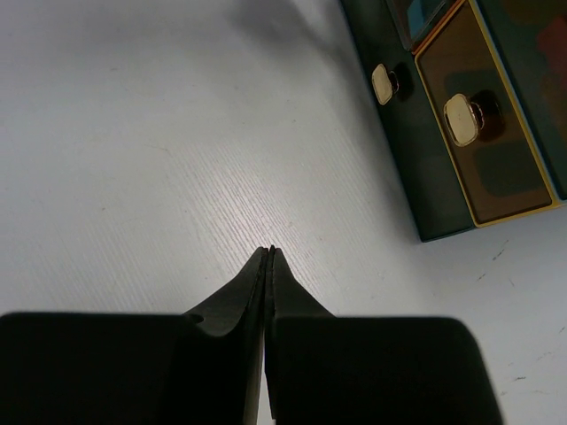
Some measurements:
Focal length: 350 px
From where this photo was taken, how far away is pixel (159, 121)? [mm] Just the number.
341
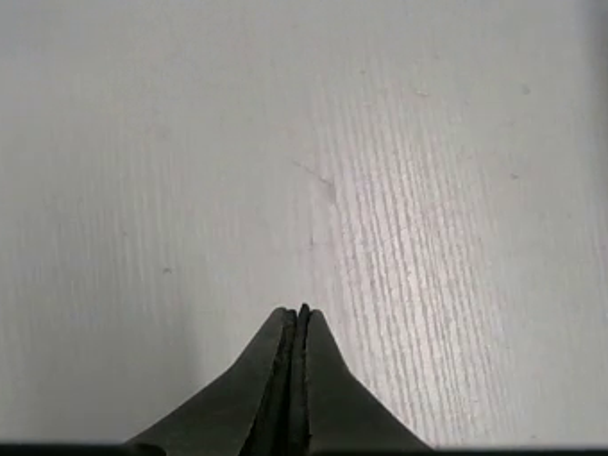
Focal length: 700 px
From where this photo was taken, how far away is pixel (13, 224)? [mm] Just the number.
301
